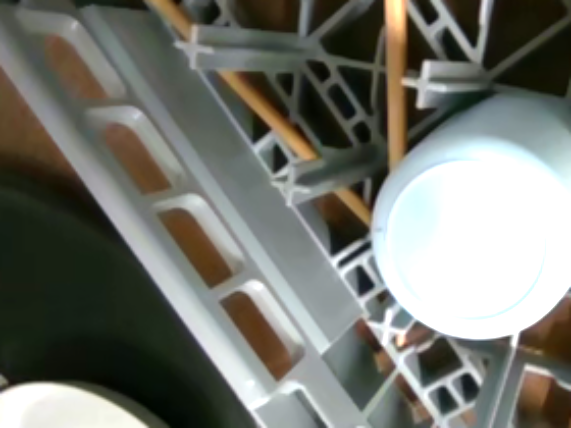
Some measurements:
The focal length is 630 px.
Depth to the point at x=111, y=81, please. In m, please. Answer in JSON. {"result_m": 0.260}
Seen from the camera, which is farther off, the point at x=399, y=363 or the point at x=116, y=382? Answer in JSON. {"result": "point at x=116, y=382"}
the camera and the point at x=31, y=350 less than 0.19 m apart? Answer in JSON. {"result": false}
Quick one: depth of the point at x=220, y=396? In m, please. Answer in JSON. {"result_m": 0.353}
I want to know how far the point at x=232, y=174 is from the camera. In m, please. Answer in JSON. {"result_m": 0.272}
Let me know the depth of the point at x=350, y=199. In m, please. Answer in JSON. {"result_m": 0.275}
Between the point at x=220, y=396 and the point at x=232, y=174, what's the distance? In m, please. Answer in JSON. {"result_m": 0.143}
